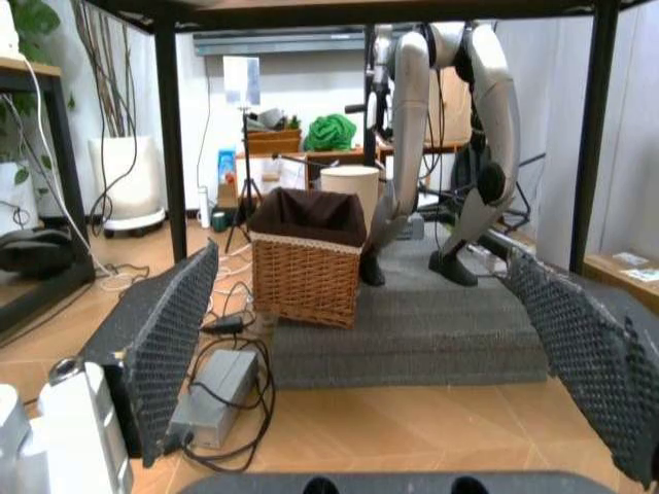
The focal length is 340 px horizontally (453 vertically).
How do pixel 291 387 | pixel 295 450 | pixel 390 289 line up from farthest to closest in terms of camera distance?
pixel 390 289
pixel 291 387
pixel 295 450

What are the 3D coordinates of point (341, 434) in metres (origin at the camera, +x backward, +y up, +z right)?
(-0.791, -0.333, 0.035)

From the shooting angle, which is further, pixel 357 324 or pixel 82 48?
pixel 82 48

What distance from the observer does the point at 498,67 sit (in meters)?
0.954

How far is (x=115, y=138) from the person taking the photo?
208.8cm

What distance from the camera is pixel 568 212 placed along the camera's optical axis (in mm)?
1367

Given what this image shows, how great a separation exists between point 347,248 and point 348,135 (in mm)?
1532

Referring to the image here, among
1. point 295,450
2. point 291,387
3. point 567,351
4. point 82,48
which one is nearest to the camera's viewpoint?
point 567,351

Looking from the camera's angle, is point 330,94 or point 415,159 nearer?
point 415,159

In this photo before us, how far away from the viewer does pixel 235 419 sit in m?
0.839

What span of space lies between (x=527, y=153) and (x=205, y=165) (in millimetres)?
2174

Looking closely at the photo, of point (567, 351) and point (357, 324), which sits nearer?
point (567, 351)

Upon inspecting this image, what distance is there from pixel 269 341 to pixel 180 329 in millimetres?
1076

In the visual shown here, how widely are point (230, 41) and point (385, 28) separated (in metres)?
1.574

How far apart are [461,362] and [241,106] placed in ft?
5.250

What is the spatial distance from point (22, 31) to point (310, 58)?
5.943ft

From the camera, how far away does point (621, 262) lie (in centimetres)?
100.4

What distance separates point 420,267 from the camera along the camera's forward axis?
130.2 centimetres

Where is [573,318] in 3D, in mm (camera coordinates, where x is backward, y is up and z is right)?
(-93, -15, 70)

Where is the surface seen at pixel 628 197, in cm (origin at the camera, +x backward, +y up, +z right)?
(-108.2, 12.7, 99.5)

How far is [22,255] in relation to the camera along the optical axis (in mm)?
1556

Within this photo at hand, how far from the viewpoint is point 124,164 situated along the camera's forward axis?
6.949 feet

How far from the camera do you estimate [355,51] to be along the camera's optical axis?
242.5cm
